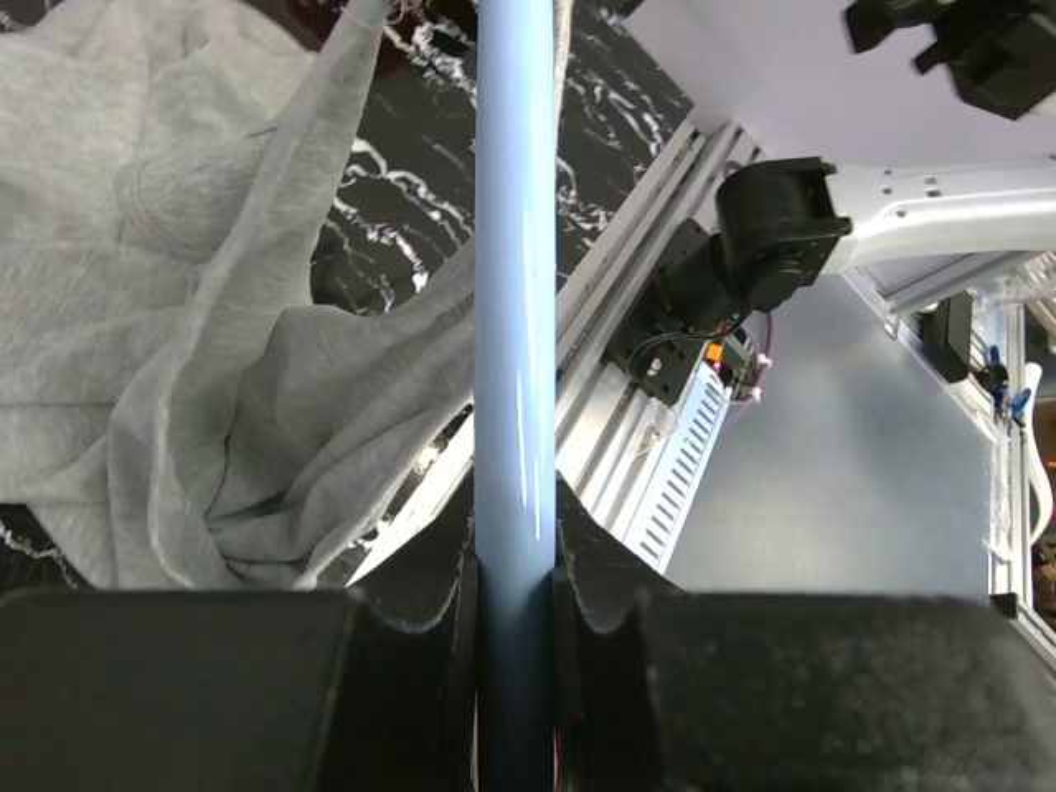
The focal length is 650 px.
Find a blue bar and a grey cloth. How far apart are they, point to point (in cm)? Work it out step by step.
Blue bar: pixel (515, 50), depth ≈ 9.7 cm
Grey cloth: pixel (210, 428), depth ≈ 29.0 cm
Gap in the image plane ≈ 15.7 cm
Depth gap = 29.0 - 9.7 = 19.3 cm
Straight-line distance = √(gap in the image plane² + depth gap²) = √(15.7² + 19.3²) = 24.9 cm
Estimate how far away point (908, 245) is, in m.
0.434
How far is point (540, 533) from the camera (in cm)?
9.0
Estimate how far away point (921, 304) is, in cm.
75.3
